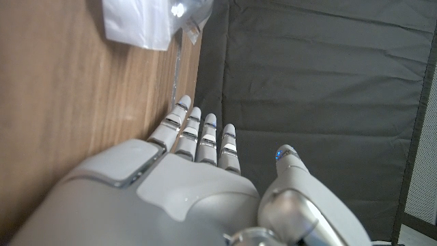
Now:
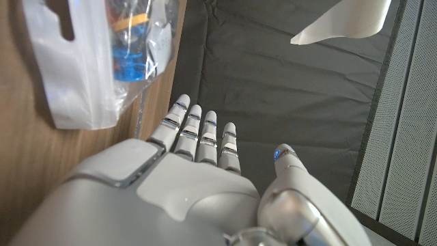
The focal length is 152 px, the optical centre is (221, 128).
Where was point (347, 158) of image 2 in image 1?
[397, 147]
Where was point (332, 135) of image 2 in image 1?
[376, 121]
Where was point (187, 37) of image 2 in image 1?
[209, 27]
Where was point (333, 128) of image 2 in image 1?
[376, 113]
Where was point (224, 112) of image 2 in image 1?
[250, 101]
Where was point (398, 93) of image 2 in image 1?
out of view
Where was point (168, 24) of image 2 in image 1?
out of view
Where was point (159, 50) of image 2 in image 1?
out of view
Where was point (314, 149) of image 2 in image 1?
[354, 138]
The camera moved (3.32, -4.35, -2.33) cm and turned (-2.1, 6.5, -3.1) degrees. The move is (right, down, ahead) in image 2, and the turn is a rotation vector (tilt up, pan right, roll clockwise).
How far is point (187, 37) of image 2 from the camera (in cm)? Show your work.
In image 1: (209, 27)
Lens distortion: small, but non-square pixels can throw off triangulation
Estimated depth ≈ 47.8 cm
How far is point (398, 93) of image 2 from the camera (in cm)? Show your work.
In image 1: out of view, so can't triangulate
Estimated depth ≈ 111.9 cm
